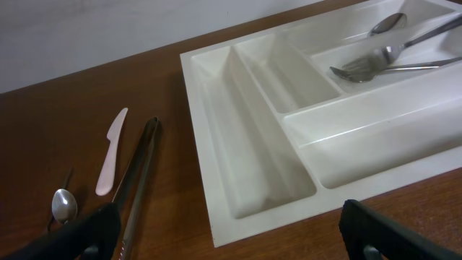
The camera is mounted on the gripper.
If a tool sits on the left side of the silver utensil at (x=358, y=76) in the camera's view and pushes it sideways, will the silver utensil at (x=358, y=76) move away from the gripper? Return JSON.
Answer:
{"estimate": "yes"}
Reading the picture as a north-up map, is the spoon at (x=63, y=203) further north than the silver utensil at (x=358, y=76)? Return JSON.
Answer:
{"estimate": "no"}
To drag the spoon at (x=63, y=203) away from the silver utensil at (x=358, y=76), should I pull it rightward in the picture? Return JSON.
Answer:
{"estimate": "no"}
